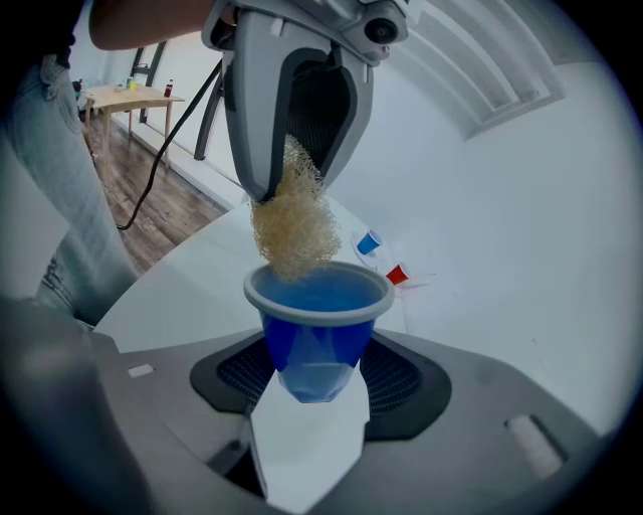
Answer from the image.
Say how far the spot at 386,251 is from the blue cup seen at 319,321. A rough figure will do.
735 mm
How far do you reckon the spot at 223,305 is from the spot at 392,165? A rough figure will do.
1089 mm
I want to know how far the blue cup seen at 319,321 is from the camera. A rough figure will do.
57 mm
